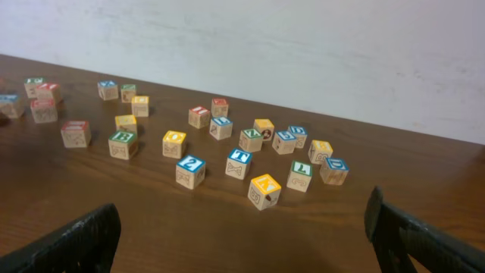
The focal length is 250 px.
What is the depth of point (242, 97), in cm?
61.5
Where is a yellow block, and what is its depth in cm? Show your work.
Location: (267, 184)
Edge pixels: (258, 176), (273, 191)
Span in pixels = √((273 - 258)² + (191 - 176)²) = 21 px
True span ≈ 2.8 cm
Depth = focal length × true span / span in pixels = 250 × 2.8 / 21 = 33.3 cm
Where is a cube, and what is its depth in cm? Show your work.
Location: (239, 158)
Edge pixels: (233, 177), (242, 151)
Span in pixels = √((242 - 233)² + (177 - 151)²) = 28 px
True span ≈ 4.0 cm
Depth = focal length × true span / span in pixels = 250 × 4.0 / 28 = 35.7 cm
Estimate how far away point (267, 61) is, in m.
0.564
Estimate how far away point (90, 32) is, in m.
0.585
